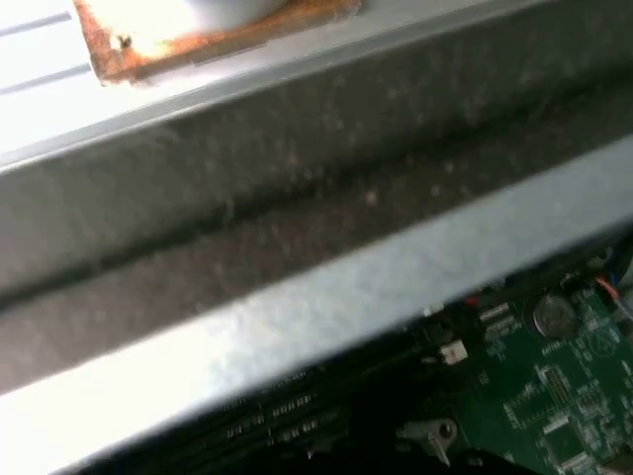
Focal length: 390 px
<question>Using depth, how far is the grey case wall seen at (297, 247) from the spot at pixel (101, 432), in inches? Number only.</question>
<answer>0.6</answer>
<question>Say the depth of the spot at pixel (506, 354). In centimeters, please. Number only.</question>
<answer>17.2</answer>
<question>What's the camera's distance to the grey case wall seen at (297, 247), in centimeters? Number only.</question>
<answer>2.5</answer>
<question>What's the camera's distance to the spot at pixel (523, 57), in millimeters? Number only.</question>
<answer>29</answer>
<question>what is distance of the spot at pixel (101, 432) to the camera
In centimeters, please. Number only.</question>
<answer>2.2</answer>
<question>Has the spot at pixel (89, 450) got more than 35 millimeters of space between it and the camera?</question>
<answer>No.</answer>
